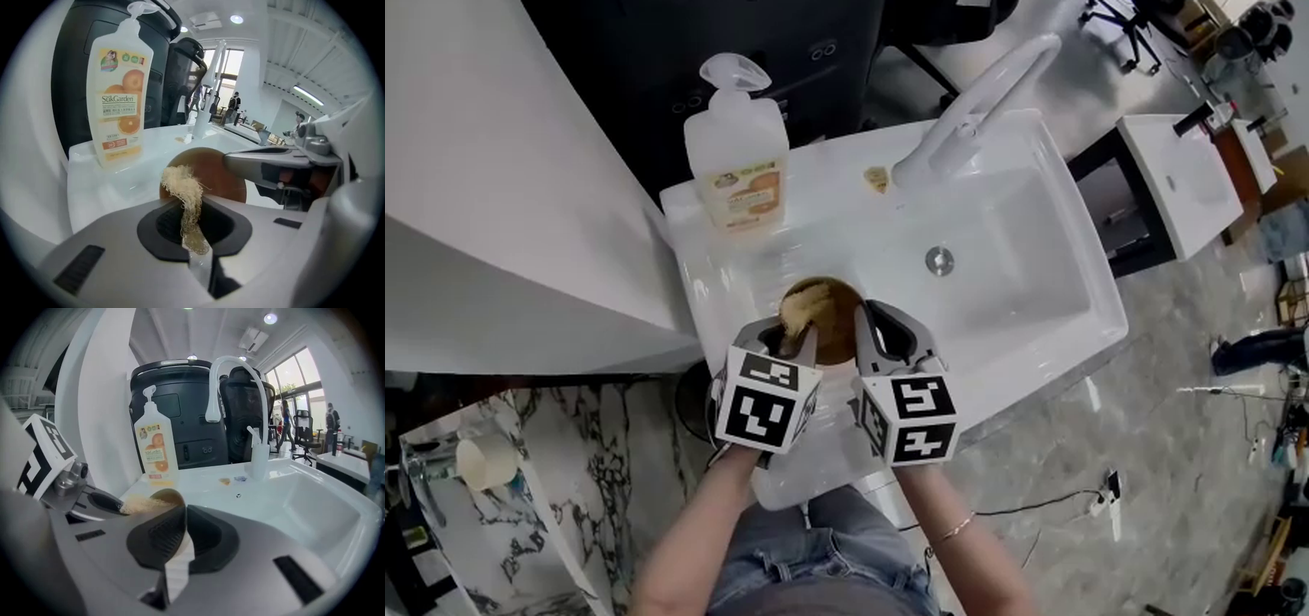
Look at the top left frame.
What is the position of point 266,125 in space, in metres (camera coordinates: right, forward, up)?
(3.734, 3.642, 1.322)

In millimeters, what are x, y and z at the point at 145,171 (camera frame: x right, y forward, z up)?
(-98, 181, -43)

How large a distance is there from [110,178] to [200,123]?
356mm

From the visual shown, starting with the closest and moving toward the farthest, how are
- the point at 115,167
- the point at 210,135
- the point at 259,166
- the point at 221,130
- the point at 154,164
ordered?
the point at 259,166, the point at 115,167, the point at 154,164, the point at 210,135, the point at 221,130

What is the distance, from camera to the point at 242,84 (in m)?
3.453

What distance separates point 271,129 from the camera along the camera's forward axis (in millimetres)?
3606

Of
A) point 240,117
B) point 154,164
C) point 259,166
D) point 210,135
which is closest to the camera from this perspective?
point 259,166

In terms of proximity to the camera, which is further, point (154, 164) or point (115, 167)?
point (154, 164)

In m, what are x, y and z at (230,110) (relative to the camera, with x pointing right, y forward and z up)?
(1.558, 3.309, 1.683)

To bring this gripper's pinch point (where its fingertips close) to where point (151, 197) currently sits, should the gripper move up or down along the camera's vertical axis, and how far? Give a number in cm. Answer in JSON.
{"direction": "down", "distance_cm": 2.9}

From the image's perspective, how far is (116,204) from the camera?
106 mm

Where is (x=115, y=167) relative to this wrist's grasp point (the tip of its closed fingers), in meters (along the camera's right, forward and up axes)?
(-0.155, 0.036, 0.023)

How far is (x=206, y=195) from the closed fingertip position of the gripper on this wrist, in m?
0.018

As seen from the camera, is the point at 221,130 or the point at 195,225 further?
the point at 221,130

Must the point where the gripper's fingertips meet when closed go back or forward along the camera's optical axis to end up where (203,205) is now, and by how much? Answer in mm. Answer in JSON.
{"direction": "back", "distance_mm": 24}

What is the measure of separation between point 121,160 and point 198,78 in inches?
38.48

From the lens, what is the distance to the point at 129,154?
0.527 ft

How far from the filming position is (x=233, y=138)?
0.518m

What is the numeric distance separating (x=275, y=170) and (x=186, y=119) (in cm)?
97.3

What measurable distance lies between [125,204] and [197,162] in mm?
135

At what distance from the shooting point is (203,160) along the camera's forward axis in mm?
132

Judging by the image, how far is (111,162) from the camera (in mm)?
136

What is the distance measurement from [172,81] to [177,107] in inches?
8.86

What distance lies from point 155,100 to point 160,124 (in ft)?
0.539

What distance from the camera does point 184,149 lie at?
30.8 centimetres

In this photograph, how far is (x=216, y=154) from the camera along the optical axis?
13.4 cm
